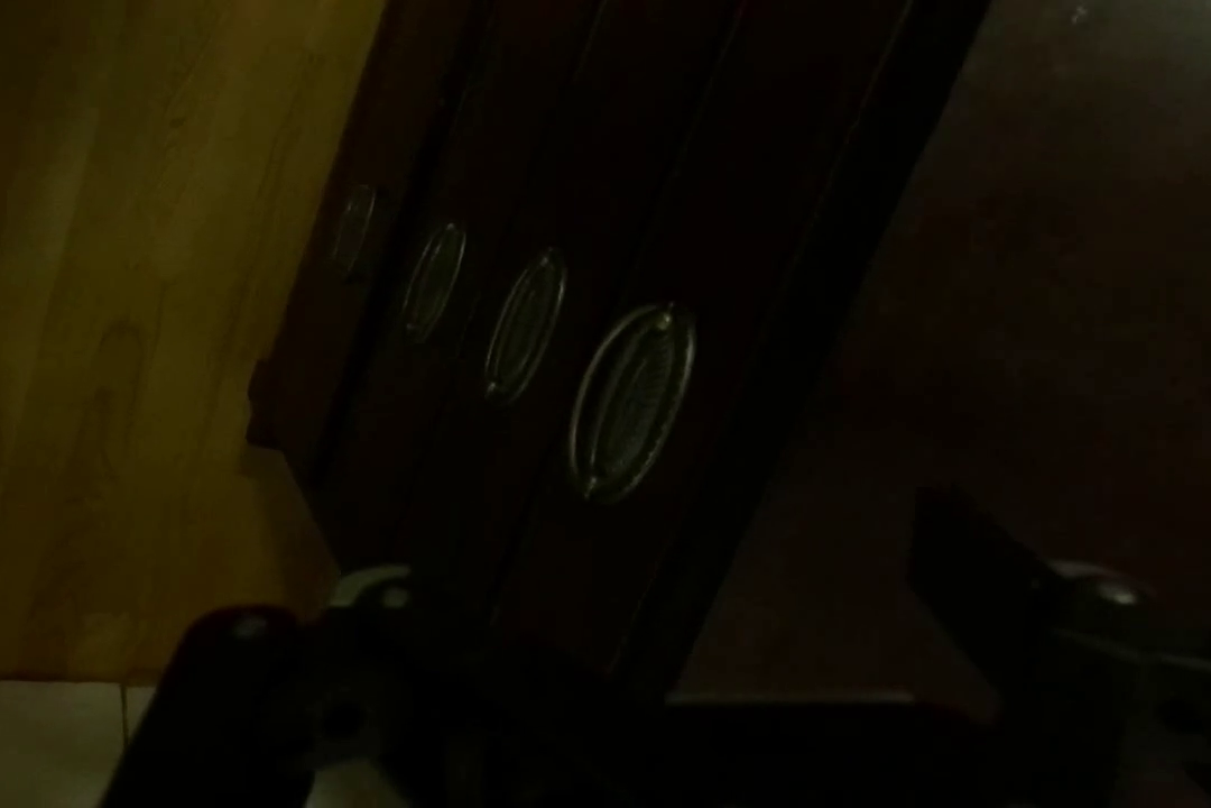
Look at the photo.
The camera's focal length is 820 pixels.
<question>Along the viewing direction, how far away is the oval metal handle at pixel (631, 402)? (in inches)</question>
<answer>15.6 in</answer>
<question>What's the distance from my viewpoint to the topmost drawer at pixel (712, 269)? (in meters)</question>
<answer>0.372 m</answer>
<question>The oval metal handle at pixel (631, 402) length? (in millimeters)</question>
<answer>105 mm</answer>
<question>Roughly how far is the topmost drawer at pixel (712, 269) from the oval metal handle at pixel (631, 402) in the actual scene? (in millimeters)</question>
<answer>73 mm</answer>
